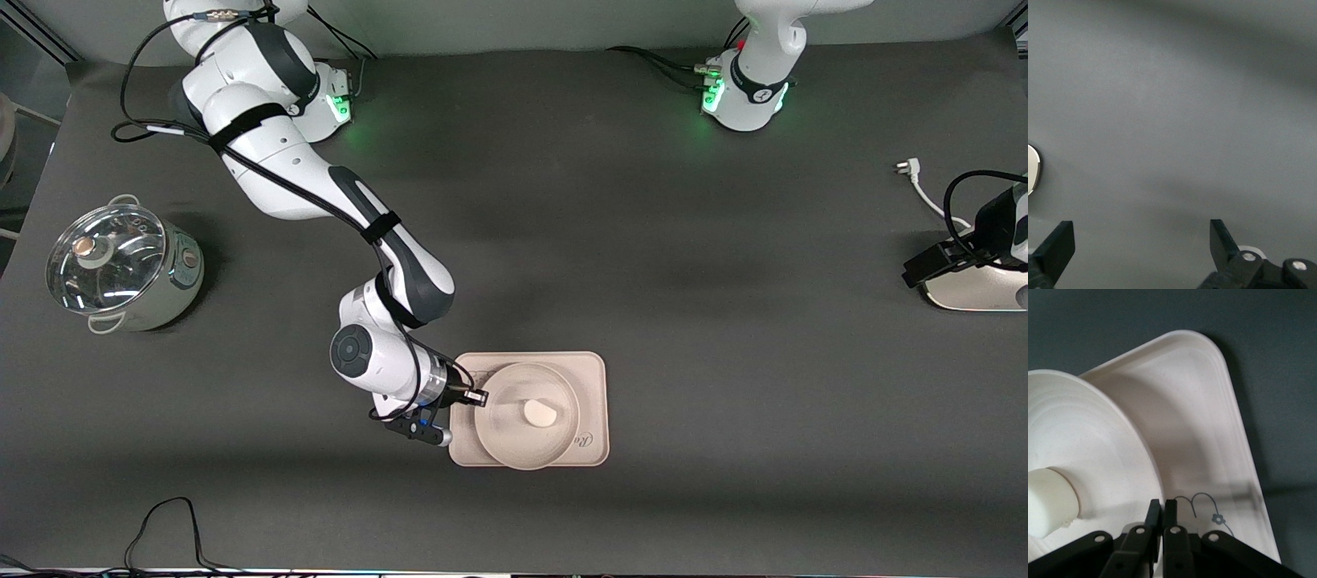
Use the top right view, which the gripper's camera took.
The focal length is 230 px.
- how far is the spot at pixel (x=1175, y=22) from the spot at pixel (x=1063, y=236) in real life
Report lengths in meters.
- My estimate is 0.502 m.
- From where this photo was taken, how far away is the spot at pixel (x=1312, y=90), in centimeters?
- I'd say 53.2 cm.
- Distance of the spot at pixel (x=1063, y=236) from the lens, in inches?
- 5.2 in from the camera.
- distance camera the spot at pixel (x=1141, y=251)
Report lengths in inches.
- 22.3 in, roughly.
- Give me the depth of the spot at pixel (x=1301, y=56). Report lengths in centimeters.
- I'd say 52.3 cm.
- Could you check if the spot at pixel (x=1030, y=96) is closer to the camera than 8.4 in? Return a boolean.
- false
